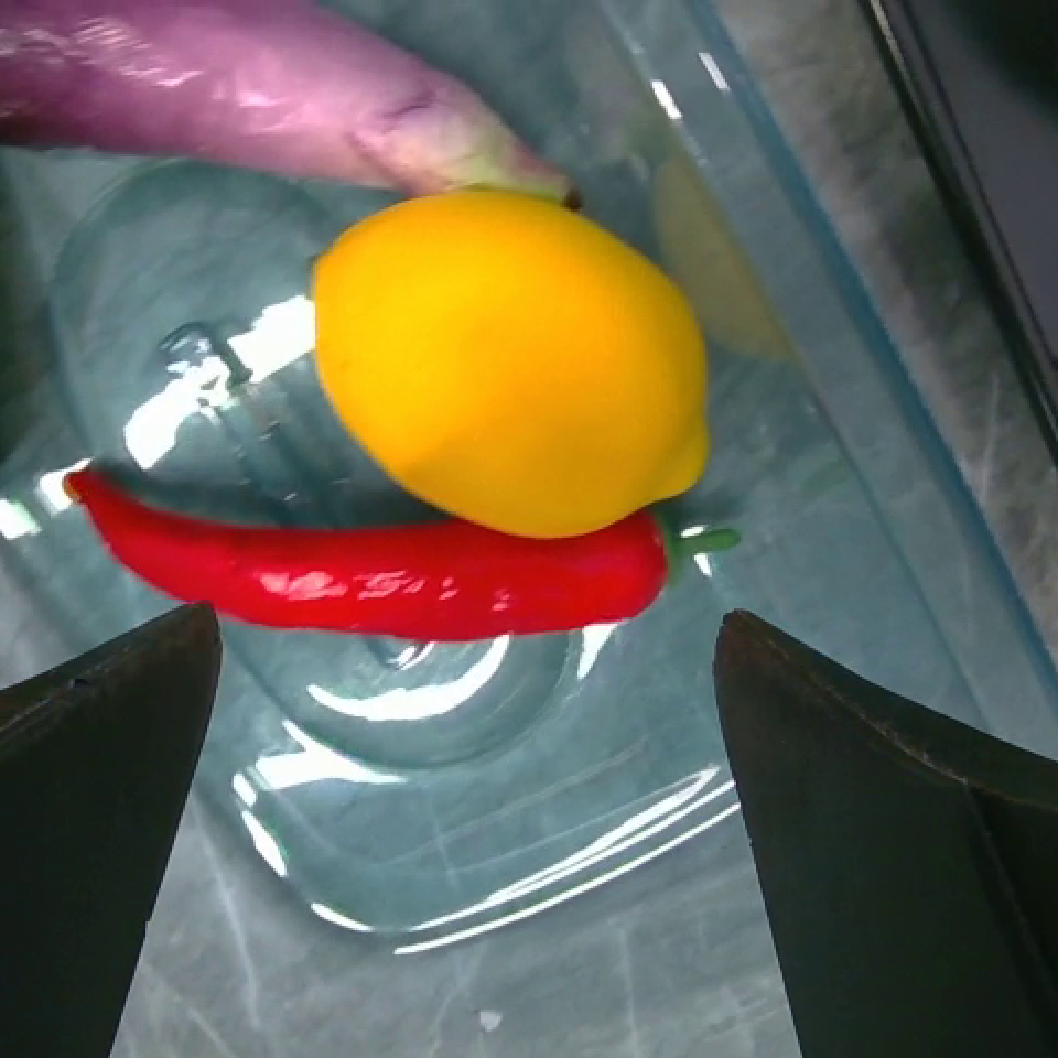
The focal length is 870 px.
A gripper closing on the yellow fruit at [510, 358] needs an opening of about 7.9 centimetres.
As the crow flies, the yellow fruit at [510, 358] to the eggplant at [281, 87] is 7.5 centimetres.
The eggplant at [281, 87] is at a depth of 17.4 centimetres.
